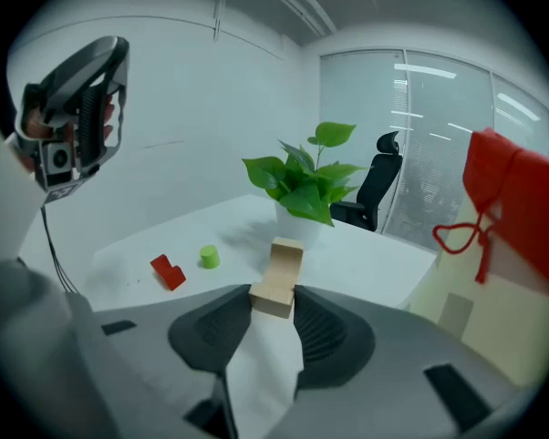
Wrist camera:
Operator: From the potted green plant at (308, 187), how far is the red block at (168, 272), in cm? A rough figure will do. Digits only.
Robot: 24
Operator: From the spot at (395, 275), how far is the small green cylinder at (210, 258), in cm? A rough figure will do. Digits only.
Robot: 33
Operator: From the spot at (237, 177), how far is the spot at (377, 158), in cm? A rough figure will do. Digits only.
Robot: 135
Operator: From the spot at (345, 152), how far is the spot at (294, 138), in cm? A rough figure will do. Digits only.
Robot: 70
